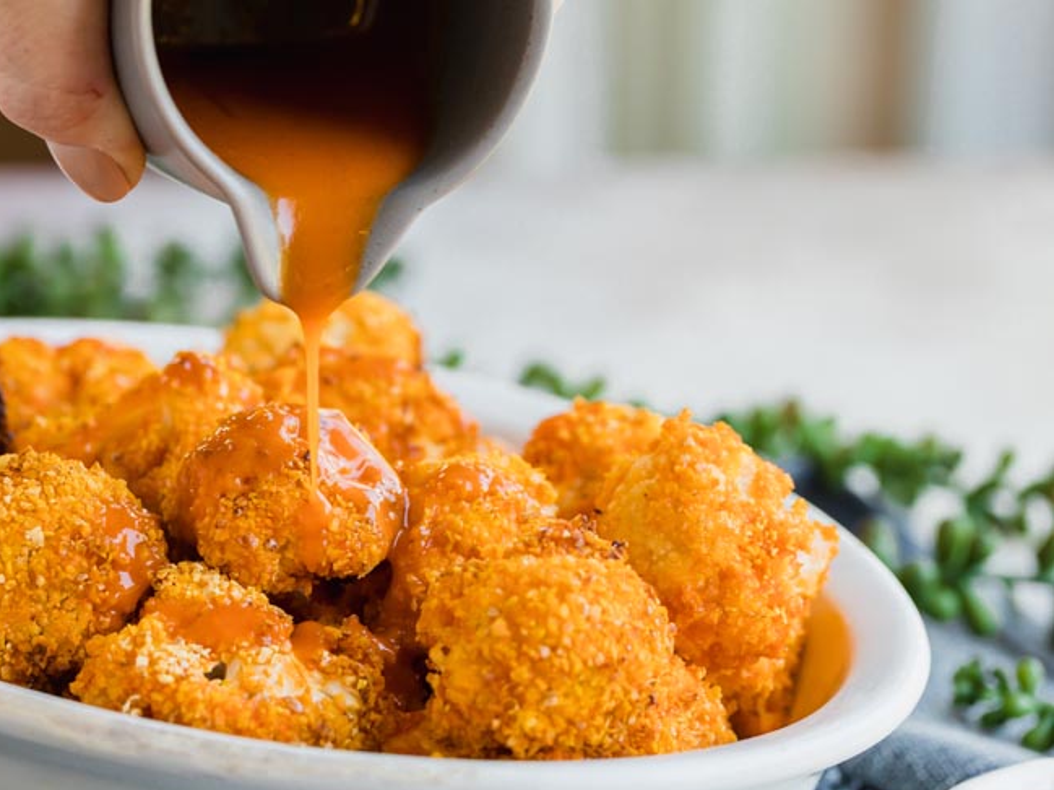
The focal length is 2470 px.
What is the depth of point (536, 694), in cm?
36.3
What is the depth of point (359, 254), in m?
0.410
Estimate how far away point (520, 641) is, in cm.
36.5
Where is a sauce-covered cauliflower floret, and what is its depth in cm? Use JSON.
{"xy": [556, 664], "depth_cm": 36.3}
